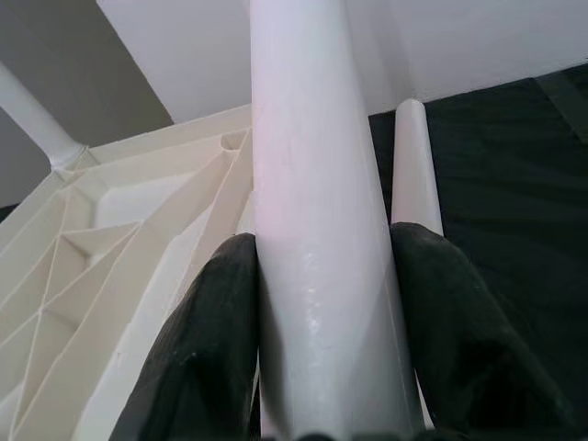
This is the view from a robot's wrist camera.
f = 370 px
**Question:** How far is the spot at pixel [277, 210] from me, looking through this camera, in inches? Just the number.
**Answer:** 3.2

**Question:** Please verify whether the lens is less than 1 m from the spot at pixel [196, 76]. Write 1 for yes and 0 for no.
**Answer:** 1

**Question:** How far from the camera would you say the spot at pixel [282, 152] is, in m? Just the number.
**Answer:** 0.089

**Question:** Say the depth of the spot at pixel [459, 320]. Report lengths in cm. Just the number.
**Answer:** 5.9

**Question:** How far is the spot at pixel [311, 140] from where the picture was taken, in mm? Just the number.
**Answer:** 89

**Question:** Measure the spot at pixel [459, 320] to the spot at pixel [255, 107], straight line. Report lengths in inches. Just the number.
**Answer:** 2.8

